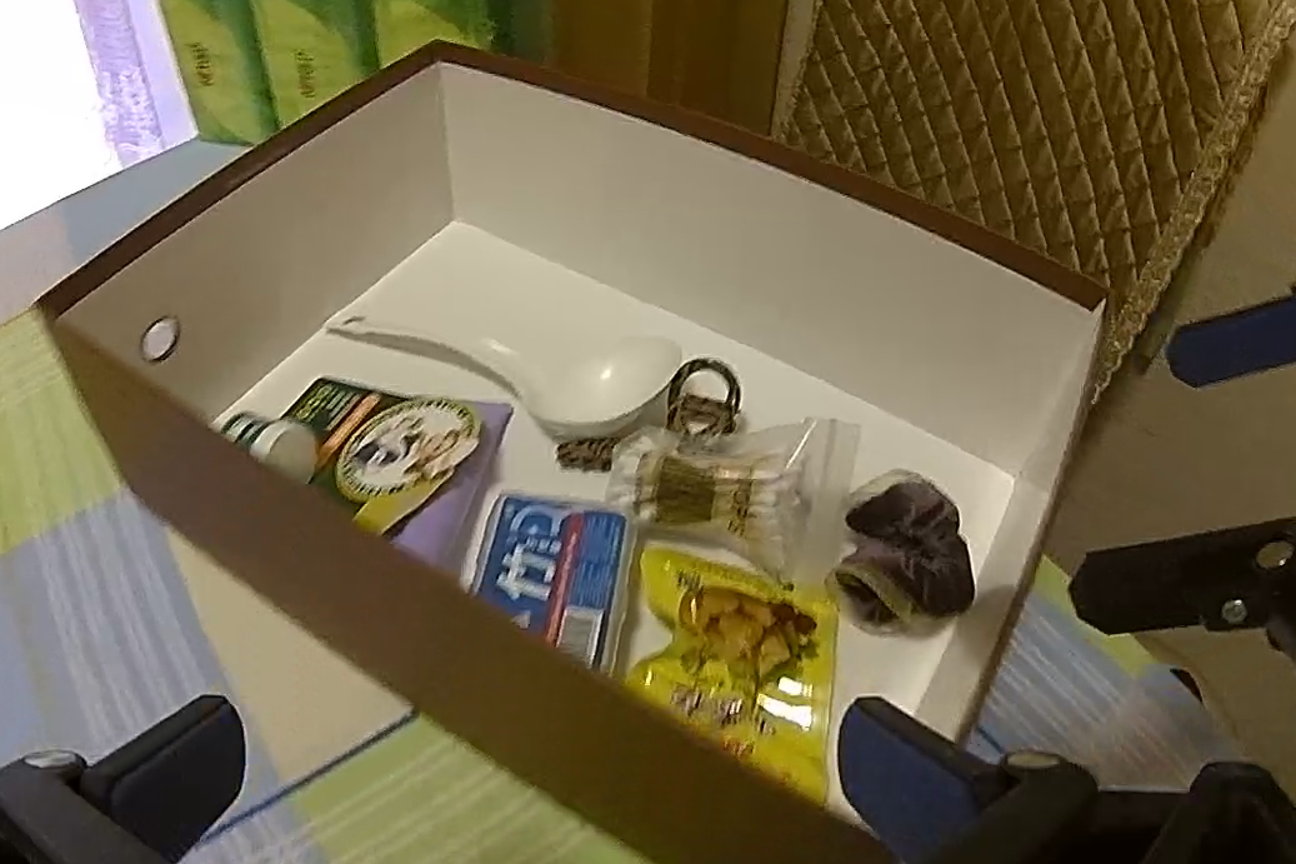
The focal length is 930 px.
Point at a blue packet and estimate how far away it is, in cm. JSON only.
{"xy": [553, 559], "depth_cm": 34.1}
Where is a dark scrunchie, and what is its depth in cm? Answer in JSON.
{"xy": [911, 552], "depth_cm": 33.3}
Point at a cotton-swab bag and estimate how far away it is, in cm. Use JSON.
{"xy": [721, 478], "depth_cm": 34.4}
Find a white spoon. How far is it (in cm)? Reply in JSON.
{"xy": [560, 365], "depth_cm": 44.7}
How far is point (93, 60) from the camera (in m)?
1.217
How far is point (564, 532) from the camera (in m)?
0.349
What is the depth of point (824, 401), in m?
0.428
